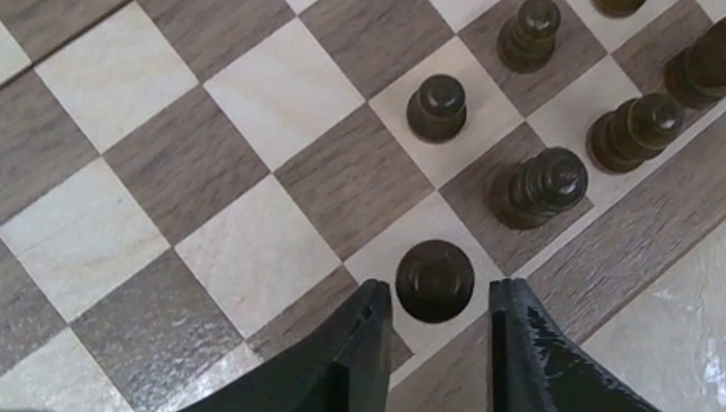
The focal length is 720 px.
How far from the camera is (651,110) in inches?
5.77

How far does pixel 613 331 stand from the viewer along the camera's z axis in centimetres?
20.7

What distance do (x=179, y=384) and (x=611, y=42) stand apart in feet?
0.472

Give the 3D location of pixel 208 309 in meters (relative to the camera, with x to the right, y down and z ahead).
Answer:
(-0.037, 0.026, 0.189)

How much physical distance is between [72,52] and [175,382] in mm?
88

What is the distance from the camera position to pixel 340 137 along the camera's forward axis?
0.191 metres

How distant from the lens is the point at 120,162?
0.634 ft

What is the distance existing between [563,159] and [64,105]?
5.06 inches

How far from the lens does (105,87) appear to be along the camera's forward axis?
195 millimetres

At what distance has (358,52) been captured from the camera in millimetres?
192

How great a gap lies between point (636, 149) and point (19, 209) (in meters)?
0.152

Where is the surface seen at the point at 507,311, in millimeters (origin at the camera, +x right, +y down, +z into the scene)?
(25, 18, 122)

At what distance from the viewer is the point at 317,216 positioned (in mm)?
190

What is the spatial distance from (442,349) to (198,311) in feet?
0.202

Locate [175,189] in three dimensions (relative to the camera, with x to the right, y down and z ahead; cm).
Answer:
(-4.6, -0.4, 19.2)

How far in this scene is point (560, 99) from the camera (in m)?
0.189

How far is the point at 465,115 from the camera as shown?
0.185 m

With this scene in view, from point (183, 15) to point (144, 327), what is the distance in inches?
3.16
